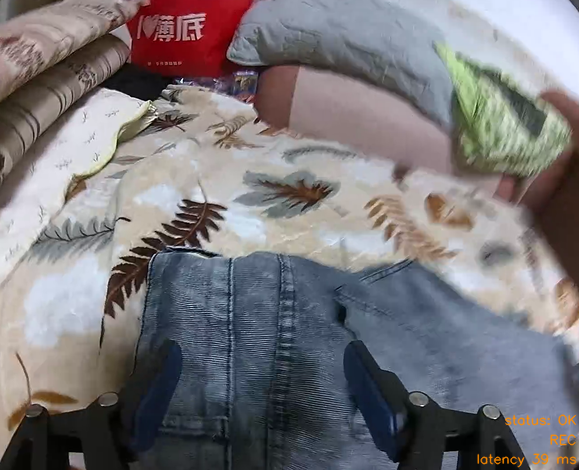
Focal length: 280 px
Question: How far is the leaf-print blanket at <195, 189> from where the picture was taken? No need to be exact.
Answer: 33 cm

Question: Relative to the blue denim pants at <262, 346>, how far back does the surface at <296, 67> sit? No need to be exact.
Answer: 43 cm

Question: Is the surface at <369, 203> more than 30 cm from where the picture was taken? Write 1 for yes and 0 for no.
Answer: 1

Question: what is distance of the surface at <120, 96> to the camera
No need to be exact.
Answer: 41 cm

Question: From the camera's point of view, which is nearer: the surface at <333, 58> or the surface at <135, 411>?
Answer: the surface at <135, 411>

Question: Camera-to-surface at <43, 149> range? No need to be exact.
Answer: 28 cm

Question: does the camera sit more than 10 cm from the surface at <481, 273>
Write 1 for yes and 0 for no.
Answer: 1

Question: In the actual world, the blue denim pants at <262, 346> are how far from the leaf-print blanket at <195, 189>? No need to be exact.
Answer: 23 cm

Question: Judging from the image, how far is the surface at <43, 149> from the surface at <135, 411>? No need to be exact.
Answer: 44 cm

